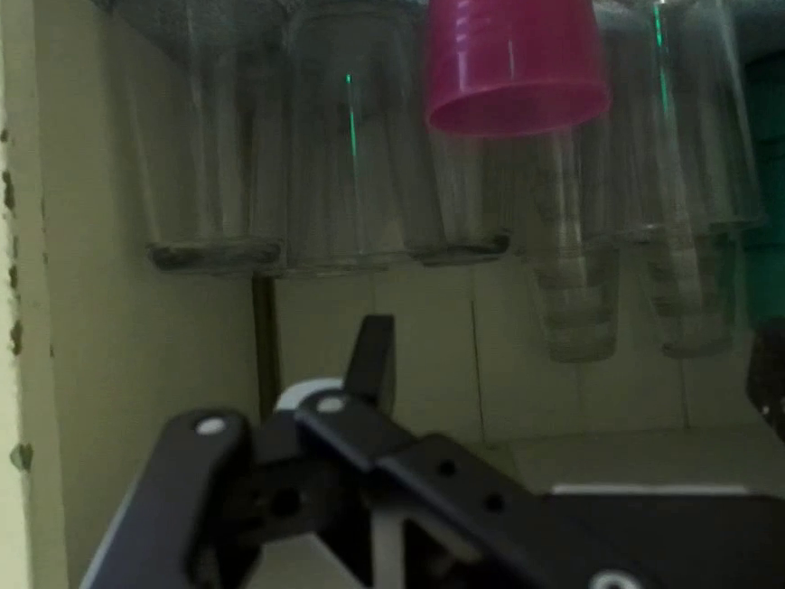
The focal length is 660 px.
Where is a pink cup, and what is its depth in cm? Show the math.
Position in the image: (518, 81)
Edge pixels: (429, 37), (599, 37)
Size in the image = 599 − 429 = 170 px
Actual size ≈ 6.6 cm
Depth = focal length × actual size ÷ size in the image = 660 × 6.6 ÷ 170 = 25.6 cm
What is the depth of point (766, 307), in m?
0.485
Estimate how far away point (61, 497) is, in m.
0.232
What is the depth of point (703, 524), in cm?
9.0
